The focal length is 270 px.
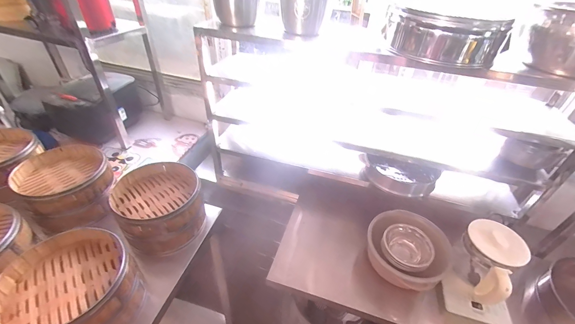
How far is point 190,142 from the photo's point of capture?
1352mm

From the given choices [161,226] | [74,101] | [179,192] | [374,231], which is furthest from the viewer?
[74,101]

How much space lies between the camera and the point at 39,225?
0.749 metres

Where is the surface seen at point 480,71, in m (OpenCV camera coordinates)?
(0.541, -0.254, 0.756)

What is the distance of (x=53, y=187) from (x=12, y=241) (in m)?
0.214

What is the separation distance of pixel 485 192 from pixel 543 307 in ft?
1.436

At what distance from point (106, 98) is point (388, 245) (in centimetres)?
123.3

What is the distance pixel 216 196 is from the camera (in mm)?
1298

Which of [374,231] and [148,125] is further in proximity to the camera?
[148,125]

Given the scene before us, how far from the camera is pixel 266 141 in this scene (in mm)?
1408

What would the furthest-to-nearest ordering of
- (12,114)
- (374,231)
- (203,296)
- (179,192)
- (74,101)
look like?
(12,114), (203,296), (74,101), (374,231), (179,192)

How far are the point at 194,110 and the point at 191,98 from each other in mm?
79

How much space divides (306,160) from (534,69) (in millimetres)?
993

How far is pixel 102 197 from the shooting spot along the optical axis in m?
0.758

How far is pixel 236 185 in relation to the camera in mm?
1282

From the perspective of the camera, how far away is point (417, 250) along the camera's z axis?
34.38 inches

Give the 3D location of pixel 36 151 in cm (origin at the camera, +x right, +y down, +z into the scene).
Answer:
(-76.3, -3.2, 81.7)

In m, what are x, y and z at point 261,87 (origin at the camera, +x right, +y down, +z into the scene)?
(-0.130, -0.378, 1.365)

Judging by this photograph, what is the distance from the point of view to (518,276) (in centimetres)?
104.9

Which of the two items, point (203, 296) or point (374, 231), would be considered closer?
point (374, 231)

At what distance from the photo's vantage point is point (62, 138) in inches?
56.78

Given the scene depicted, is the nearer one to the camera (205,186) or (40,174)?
(40,174)

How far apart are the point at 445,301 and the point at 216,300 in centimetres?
104.2
